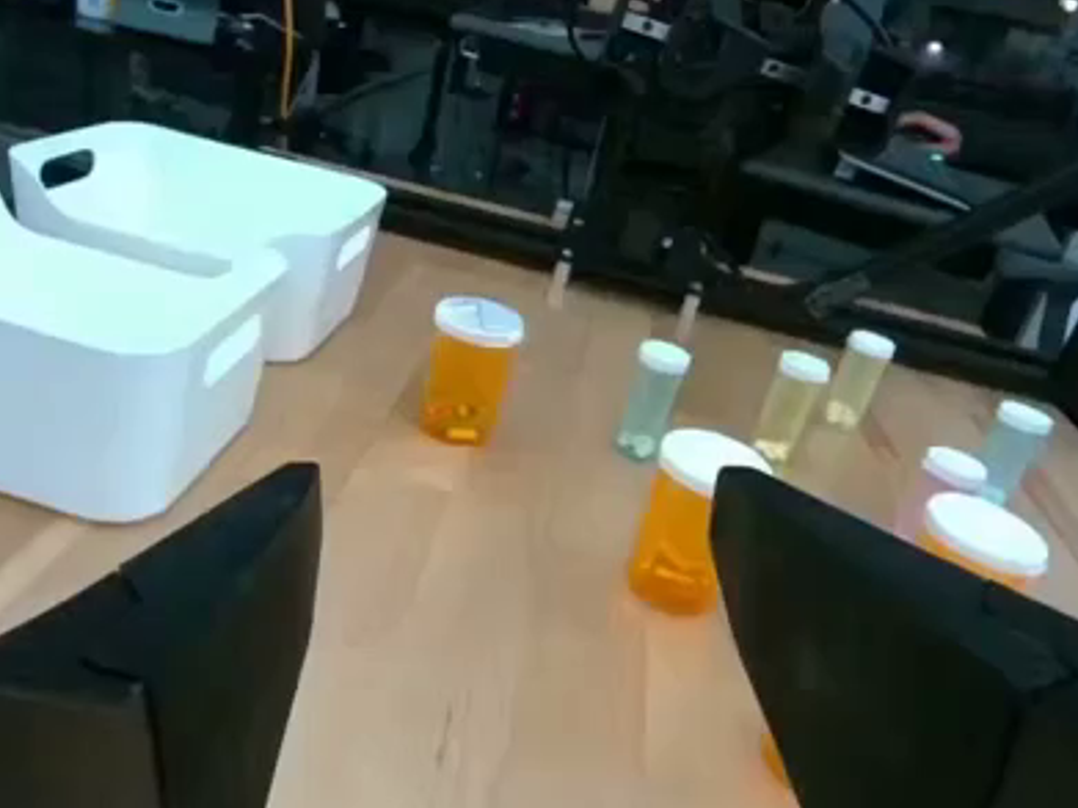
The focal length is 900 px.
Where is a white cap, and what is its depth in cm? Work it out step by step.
Location: (475, 321)
Edge pixels: (435, 314), (522, 329)
Apparent span = √((522 - 435)² + (329 - 314)²) = 88 px
Real span ≈ 4.4 cm
Depth = focal length · real span / apparent span = 900 · 4.4 / 88 = 45.0 cm
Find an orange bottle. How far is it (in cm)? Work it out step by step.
Location: (671, 577)
Edge pixels: (653, 605), (724, 437)
Apparent span = √((724 - 653)² + (605 - 437)²) = 182 px
Real span ≈ 7.6 cm
Depth = focal length · real span / apparent span = 900 · 7.6 / 182 = 37.6 cm
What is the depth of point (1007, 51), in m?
2.58
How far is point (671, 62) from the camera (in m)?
0.52
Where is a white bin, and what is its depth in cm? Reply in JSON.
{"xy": [28, 362], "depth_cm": 32.5}
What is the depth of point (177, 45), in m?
2.04
